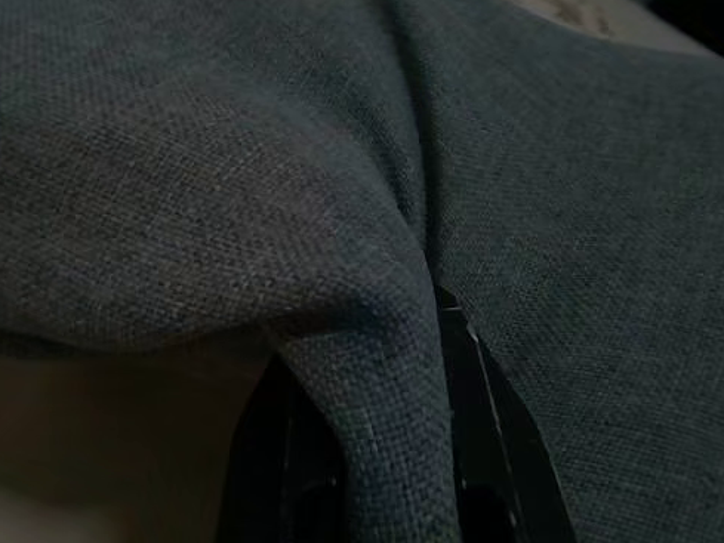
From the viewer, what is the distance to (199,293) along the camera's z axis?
0.065 m

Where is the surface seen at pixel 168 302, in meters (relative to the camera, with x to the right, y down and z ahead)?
(-0.021, 0.003, 0.065)

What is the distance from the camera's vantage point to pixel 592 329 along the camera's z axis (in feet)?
0.338

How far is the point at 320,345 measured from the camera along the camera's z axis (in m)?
0.067

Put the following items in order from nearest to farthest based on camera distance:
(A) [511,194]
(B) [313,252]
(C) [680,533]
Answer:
(B) [313,252] → (C) [680,533] → (A) [511,194]

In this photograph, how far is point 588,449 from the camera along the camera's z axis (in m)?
0.092

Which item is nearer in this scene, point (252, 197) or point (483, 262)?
point (252, 197)

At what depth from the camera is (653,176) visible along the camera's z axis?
12.3 cm

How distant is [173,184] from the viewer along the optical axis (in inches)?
2.63

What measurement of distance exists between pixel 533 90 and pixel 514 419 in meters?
0.082

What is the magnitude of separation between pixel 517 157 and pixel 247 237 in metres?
0.071

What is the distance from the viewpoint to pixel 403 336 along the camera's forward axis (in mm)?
68

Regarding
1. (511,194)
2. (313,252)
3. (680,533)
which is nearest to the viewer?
(313,252)

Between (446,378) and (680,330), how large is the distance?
0.176 ft

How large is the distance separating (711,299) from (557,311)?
0.091ft

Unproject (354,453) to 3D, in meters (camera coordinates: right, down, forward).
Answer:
(-0.001, 0.019, 0.066)

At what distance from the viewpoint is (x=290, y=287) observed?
6.4 centimetres

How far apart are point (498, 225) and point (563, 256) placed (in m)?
0.013

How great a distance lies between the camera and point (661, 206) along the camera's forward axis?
119mm

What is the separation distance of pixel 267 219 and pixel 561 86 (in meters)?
0.093

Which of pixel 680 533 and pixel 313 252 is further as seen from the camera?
pixel 680 533

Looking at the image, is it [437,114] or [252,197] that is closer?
[252,197]

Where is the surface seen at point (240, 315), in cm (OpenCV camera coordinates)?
(-1.3, 0.5, 6.5)
